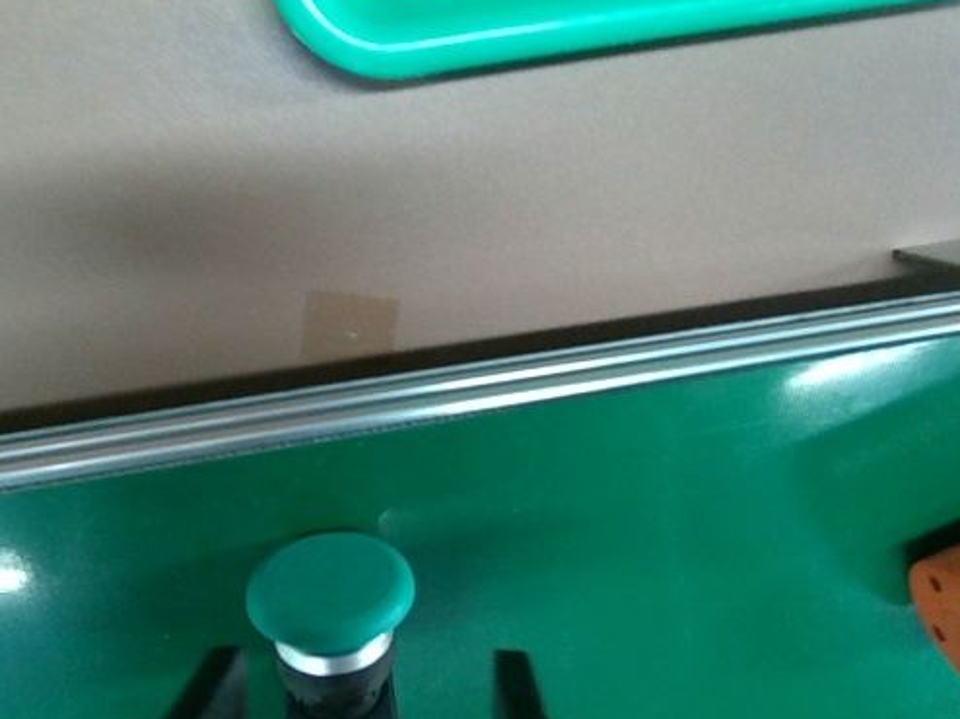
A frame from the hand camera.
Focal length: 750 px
The correct sideways move for the gripper to line up with the green-capped button is to the left.
The answer for where the green-capped button is vertically in the image relative to the green tray at pixel [383, 12] is down.
